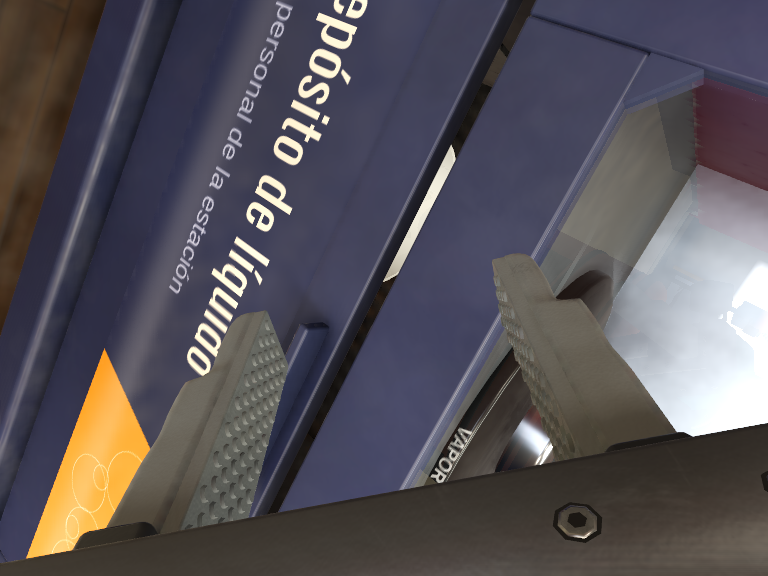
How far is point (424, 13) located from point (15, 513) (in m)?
0.531

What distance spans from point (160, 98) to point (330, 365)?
0.238m

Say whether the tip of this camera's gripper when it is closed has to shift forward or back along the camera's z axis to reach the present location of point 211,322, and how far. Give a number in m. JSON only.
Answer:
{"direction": "forward", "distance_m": 0.210}

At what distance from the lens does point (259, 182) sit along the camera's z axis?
1.126ft

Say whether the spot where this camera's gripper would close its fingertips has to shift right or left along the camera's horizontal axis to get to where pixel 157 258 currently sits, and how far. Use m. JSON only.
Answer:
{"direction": "left", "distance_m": 0.164}

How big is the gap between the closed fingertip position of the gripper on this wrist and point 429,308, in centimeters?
12.7

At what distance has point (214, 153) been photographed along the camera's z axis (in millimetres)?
364

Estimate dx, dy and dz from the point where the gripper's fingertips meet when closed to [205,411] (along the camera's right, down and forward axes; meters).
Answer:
(-0.037, 0.018, -0.040)

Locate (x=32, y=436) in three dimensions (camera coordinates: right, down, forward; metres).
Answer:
(-0.306, 0.129, 0.473)

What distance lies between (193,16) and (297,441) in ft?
0.978

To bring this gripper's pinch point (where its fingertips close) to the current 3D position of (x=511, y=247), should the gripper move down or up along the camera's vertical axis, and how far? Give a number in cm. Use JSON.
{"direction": "up", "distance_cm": 2.7}

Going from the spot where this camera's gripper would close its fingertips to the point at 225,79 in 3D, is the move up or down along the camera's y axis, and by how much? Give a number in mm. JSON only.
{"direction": "up", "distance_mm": 146}

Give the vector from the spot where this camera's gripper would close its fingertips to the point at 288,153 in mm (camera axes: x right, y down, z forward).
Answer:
(-59, -90, 179)

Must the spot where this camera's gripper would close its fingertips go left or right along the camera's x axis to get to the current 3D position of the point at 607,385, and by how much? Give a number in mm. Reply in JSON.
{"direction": "right", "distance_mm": 37}

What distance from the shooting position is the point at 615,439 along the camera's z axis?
7.9cm

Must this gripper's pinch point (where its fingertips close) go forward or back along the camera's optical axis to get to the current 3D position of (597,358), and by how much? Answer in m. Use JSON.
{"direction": "back", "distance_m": 0.056}

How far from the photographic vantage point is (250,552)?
62mm

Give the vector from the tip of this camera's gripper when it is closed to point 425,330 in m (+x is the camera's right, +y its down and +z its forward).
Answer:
(0.021, 0.014, 0.126)

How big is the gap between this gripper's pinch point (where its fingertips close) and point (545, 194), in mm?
132

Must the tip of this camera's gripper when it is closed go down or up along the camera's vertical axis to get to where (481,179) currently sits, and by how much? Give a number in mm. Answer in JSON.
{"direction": "up", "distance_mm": 61}
